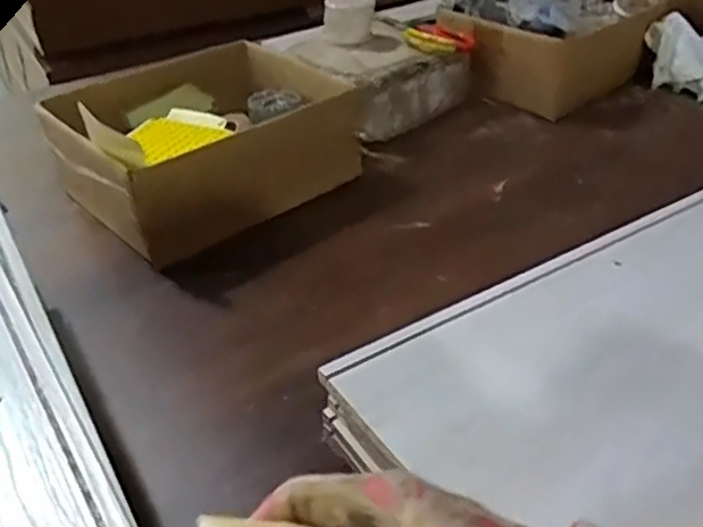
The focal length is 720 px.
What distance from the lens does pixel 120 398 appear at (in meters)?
0.649

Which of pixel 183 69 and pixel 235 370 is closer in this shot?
pixel 235 370

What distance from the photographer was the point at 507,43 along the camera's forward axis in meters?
1.074

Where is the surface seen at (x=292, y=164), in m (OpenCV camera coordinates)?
(-0.074, -0.124, 0.903)

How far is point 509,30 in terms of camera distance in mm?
1073

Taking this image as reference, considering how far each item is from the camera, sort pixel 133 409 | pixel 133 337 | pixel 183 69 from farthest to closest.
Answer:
pixel 183 69 > pixel 133 337 > pixel 133 409

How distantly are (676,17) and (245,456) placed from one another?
934mm

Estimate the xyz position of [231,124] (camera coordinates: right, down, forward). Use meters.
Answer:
(-0.147, -0.170, 0.885)

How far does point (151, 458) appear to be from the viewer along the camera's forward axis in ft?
1.947

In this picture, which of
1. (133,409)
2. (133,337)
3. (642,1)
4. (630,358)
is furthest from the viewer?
(642,1)

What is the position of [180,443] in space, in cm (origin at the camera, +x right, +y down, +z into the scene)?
(-14.4, 15.1, 60.7)

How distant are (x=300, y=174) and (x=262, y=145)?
0.235 feet

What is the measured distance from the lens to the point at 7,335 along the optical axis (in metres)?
0.501

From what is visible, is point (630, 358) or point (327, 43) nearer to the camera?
point (630, 358)

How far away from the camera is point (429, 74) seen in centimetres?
103.3

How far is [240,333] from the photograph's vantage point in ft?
2.285

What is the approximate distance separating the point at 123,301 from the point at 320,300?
21.7 cm

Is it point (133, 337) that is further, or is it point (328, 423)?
point (133, 337)

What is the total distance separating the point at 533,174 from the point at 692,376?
445mm

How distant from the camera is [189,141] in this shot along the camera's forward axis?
85.8 cm

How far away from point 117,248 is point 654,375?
0.605 meters

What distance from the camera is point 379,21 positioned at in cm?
111.1

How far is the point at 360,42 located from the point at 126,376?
2.075 feet
